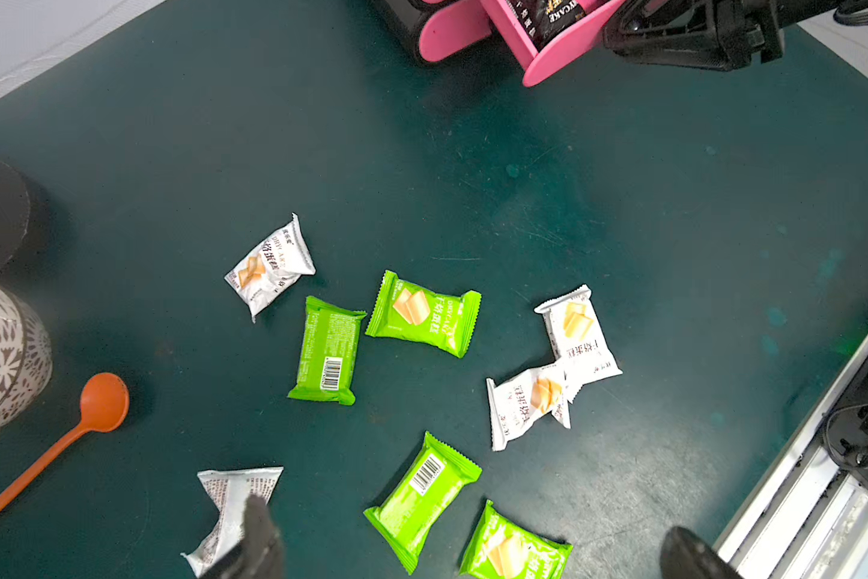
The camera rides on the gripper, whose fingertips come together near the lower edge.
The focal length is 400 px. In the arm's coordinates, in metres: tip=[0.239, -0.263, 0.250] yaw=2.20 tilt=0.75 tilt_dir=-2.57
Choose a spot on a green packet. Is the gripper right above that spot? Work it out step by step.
Green packet: at (442, 471)
Going straight down, the gripper lands at: (458, 477)
Error right in the picture ≈ -0.012 m
Error up in the picture ≈ 0.005 m
Picture right, in the arm's axes = (cos(yaw), sin(yaw)) = (cos(2.20), sin(2.20)) = (-0.589, 0.808)
Picture up, in the arm's axes = (-sin(yaw), cos(yaw)) = (-0.808, -0.589)
Move = error right * picture right + error up * picture up = -0.012 * (-0.589, 0.808) + 0.005 * (-0.808, -0.589) = (0.003, -0.013) m
New position = tip + move = (0.239, -0.263) + (0.003, -0.013) = (0.242, -0.276) m
Length of the move = sqrt(0.003^2 + (-0.013)^2) = 0.013 m
Lined up (within 0.02 m)? 0.013 < 0.02, so yes
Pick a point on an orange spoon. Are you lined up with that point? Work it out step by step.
Orange spoon: at (106, 393)
Going straight down, the gripper lands at: (458, 477)
Error right in the picture ≈ -0.270 m
Error up in the picture ≈ 0.058 m
Picture right, in the arm's axes = (cos(yaw), sin(yaw)) = (cos(2.20), sin(2.20)) = (-0.589, 0.808)
Picture up, in the arm's axes = (-sin(yaw), cos(yaw)) = (-0.808, -0.589)
Move = error right * picture right + error up * picture up = -0.270 * (-0.589, 0.808) + 0.058 * (-0.808, -0.589) = (0.112, -0.252) m
New position = tip + move = (0.239, -0.263) + (0.112, -0.252) = (0.351, -0.515) m
Length of the move = sqrt(0.112^2 + (-0.252)^2) = 0.276 m
Lined up (within 0.02 m)? 0.276 >= 0.02, so no
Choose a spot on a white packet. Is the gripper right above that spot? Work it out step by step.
White packet: at (278, 260)
Going straight down, the gripper lands at: (458, 477)
Error right in the picture ≈ -0.153 m
Error up in the picture ≈ 0.162 m
Picture right, in the arm's axes = (cos(yaw), sin(yaw)) = (cos(2.20), sin(2.20)) = (-0.589, 0.808)
Picture up, in the arm's axes = (-sin(yaw), cos(yaw)) = (-0.808, -0.589)
Move = error right * picture right + error up * picture up = -0.153 * (-0.589, 0.808) + 0.162 * (-0.808, -0.589) = (-0.041, -0.219) m
New position = tip + move = (0.239, -0.263) + (-0.041, -0.219) = (0.198, -0.482) m
Length of the move = sqrt((-0.041)^2 + (-0.219)^2) = 0.223 m
Lined up (within 0.02 m)? 0.223 >= 0.02, so no
